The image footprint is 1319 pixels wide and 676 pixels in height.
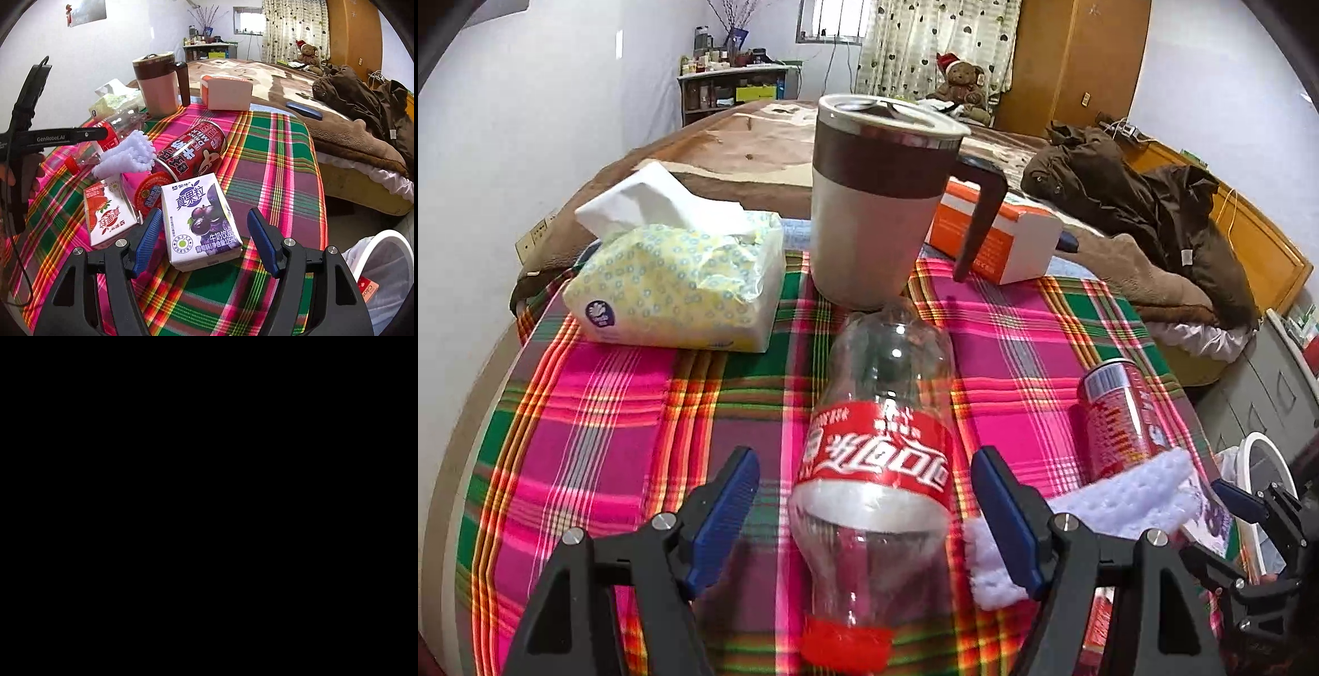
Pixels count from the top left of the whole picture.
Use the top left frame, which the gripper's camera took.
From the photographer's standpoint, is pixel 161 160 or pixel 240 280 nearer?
pixel 240 280

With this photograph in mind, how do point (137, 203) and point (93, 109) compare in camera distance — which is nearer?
point (137, 203)

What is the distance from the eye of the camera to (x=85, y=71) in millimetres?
832

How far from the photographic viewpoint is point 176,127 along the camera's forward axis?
0.899 ft

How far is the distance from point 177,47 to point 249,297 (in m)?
2.49

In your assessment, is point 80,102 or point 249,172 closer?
point 249,172

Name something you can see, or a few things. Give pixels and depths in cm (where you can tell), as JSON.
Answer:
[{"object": "red strawberry carton", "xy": [107, 215], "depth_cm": 11.9}, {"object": "white trash bin", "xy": [383, 261]}, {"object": "red drink can", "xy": [186, 157], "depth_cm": 15.1}, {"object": "purple grape milk carton", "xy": [200, 222], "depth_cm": 10.9}, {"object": "brown jacket", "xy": [367, 97]}]

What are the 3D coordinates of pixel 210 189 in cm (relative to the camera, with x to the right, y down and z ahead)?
(0.6, 1.4, 12.8)

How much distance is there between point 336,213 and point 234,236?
33.50 inches

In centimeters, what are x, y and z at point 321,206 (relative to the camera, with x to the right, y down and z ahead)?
(13.6, 4.0, 14.3)

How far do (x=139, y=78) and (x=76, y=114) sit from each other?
1163 millimetres

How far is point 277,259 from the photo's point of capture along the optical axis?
0.215 ft

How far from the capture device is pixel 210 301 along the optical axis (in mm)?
95

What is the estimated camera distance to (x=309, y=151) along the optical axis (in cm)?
20.5

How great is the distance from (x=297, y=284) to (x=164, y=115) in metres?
0.34

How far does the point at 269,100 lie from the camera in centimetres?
51.4

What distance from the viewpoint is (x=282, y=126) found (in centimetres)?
25.5

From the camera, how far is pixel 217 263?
0.12m
